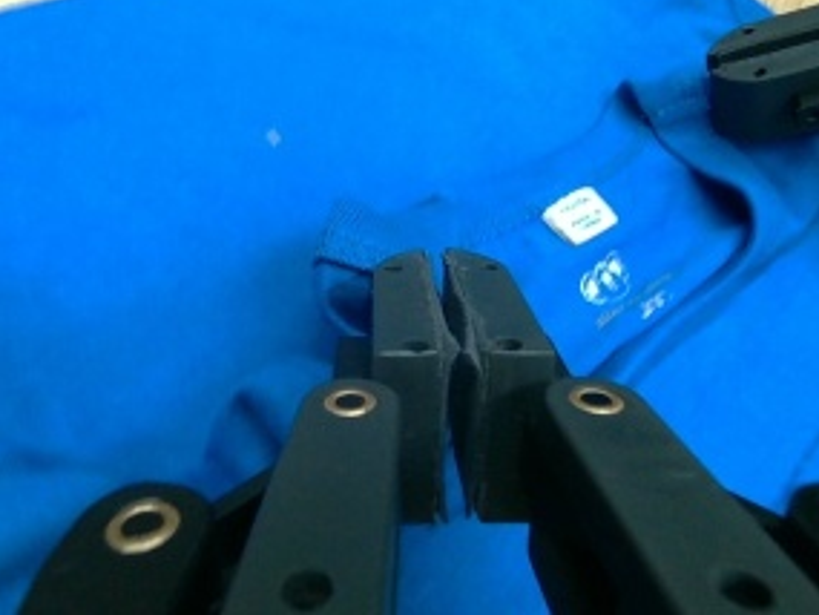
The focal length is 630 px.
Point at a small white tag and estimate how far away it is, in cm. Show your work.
Position in the image: (579, 216)
Opposite edges: (566, 195), (593, 236)
Size in pixels = sqrt((593 - 566)^2 + (236 - 195)^2) = 49 px
Real size ≈ 1.3 cm
Depth = focal length * real size / size in pixels = 630 * 1.3 / 49 = 16.7 cm
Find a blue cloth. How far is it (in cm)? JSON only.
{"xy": [61, 170], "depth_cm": 12.9}
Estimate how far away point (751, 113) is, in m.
0.165
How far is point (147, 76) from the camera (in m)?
0.150
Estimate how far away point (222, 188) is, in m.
0.142
